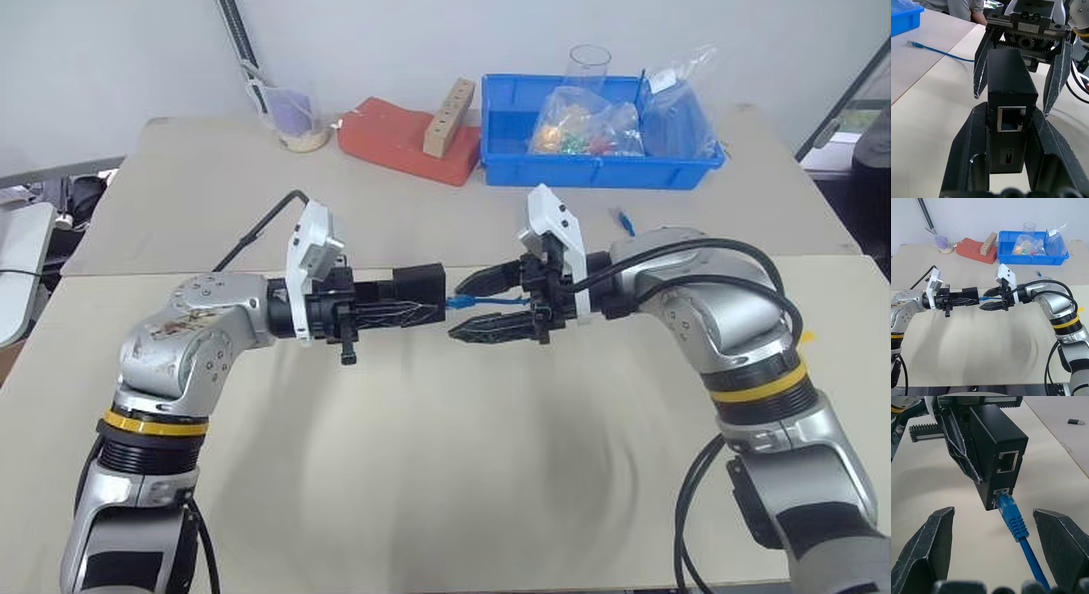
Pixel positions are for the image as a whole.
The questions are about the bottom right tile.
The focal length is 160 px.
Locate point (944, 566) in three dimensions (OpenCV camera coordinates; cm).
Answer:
(-2.1, 3.3, 7.3)

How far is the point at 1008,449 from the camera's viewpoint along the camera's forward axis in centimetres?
9.2

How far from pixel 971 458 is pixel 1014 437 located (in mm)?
32

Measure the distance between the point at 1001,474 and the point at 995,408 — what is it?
4.5 centimetres

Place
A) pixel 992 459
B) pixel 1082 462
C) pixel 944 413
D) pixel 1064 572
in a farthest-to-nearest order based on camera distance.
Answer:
pixel 1082 462
pixel 944 413
pixel 992 459
pixel 1064 572

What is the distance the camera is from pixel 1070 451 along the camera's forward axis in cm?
33.1

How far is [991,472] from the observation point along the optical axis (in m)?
0.099

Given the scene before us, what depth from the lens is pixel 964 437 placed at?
10.9cm

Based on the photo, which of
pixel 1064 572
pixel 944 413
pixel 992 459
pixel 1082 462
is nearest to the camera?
pixel 1064 572

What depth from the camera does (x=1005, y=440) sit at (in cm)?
8.8

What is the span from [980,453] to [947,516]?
0.045 metres

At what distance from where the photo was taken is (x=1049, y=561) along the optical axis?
8.4 centimetres

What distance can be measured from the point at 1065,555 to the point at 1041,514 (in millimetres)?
32

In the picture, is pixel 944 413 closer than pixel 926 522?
No

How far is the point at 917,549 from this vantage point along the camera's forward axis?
0.060 m

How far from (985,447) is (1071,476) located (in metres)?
0.236

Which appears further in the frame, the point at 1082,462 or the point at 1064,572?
the point at 1082,462

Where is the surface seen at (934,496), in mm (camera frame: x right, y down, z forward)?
(-102, 2, 290)

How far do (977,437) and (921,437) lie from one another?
0.071 metres

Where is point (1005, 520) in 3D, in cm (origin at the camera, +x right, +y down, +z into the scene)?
(1.0, 1.7, 11.0)

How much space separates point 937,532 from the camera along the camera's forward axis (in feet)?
0.224

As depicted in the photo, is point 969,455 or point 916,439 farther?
point 916,439

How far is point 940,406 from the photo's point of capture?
0.399 ft
